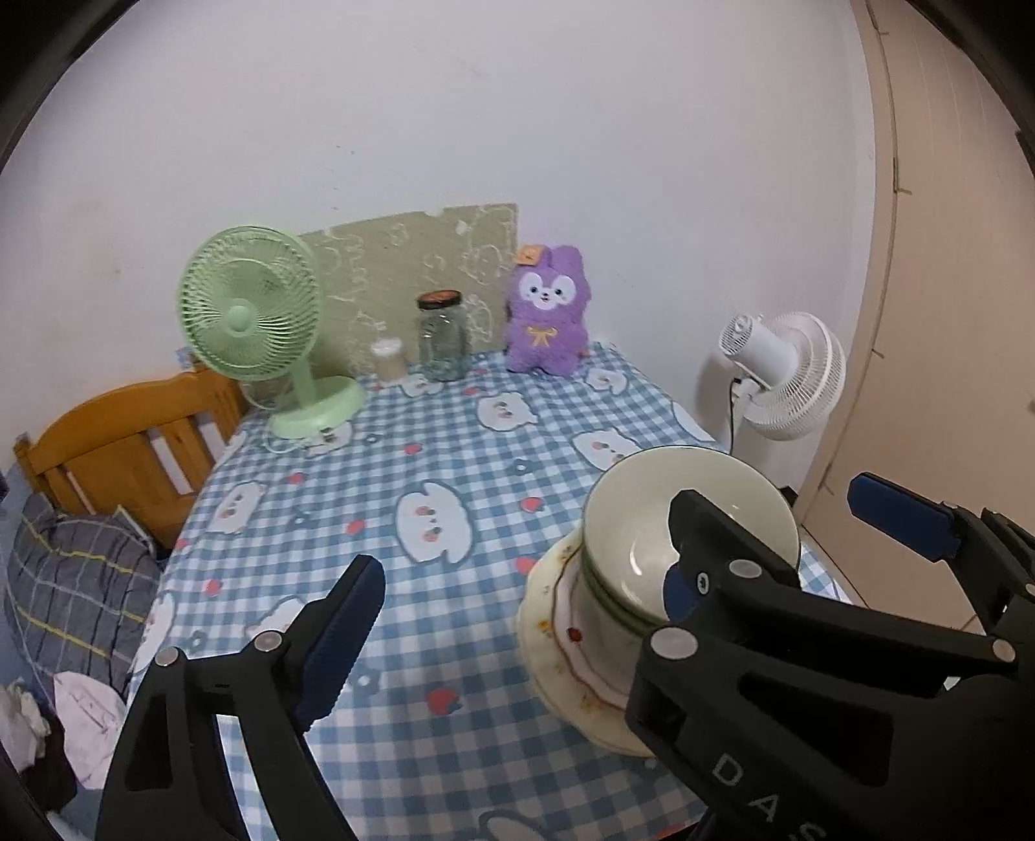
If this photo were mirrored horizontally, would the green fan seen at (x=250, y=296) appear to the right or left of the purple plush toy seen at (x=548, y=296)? right
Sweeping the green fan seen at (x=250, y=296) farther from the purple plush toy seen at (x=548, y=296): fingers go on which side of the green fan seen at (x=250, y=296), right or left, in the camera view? right
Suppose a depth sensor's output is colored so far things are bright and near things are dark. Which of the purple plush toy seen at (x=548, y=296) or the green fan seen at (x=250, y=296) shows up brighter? the purple plush toy
